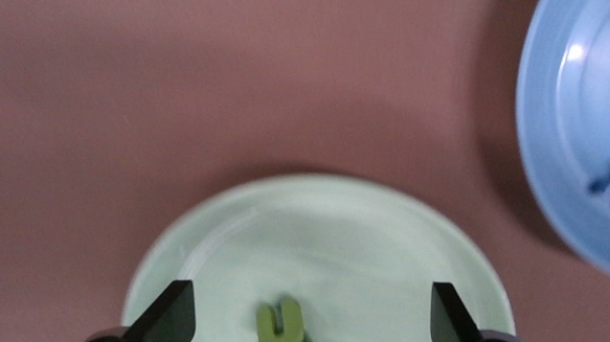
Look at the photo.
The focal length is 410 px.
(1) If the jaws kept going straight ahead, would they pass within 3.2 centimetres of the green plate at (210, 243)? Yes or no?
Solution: no
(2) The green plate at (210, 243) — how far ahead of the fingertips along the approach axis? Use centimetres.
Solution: That'd be 4.7 centimetres.
